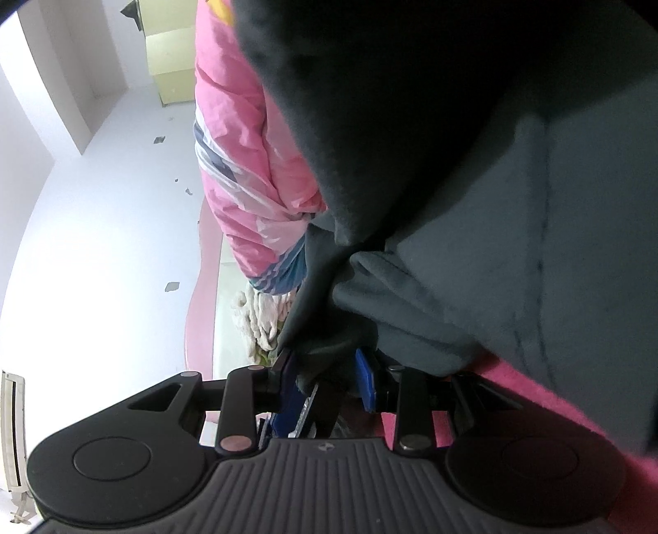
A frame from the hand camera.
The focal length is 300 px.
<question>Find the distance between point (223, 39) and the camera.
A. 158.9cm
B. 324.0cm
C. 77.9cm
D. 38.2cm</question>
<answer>D.</answer>
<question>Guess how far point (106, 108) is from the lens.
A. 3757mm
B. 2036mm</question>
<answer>B.</answer>
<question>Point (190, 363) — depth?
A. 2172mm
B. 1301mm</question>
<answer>B.</answer>
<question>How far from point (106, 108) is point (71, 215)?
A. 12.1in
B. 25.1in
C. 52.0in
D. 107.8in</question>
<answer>C.</answer>
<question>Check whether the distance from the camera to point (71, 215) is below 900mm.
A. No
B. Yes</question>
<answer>A.</answer>
